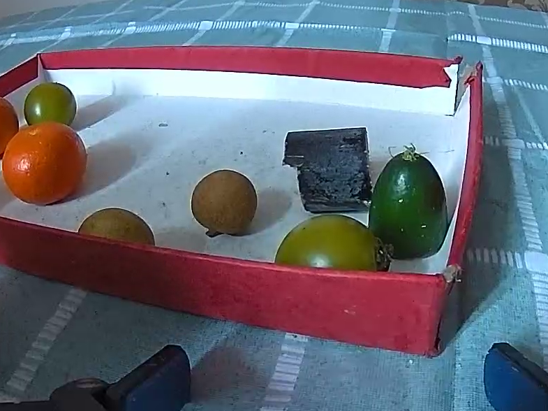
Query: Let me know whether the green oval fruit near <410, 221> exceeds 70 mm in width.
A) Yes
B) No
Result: B
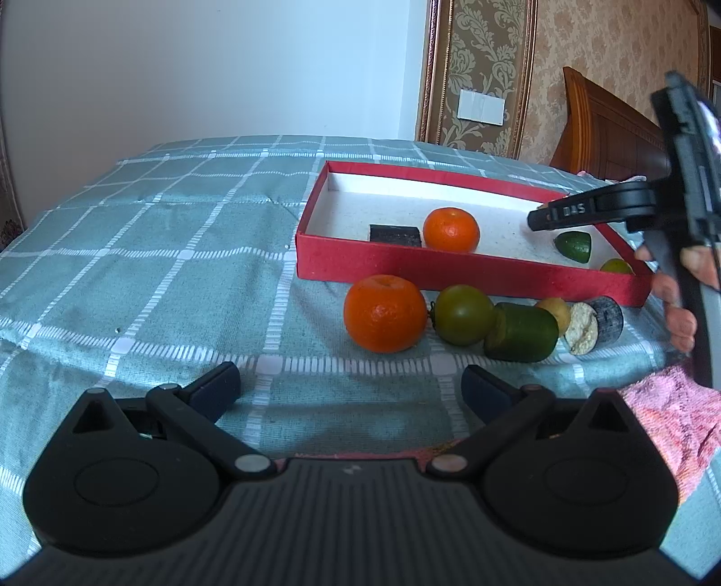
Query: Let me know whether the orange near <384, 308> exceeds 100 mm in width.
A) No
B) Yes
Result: A
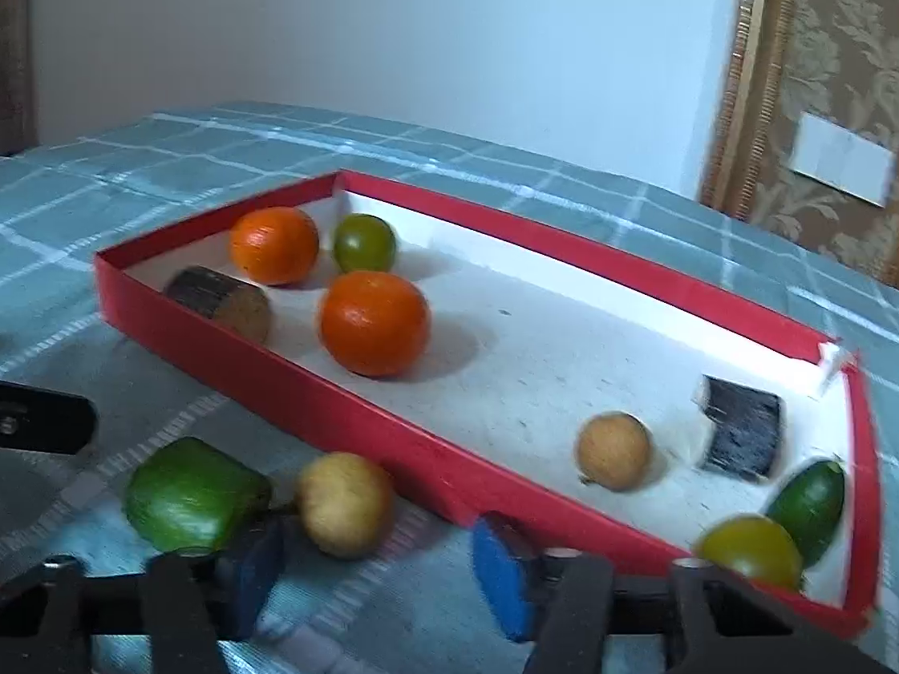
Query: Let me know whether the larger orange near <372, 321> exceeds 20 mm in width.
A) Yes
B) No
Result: A
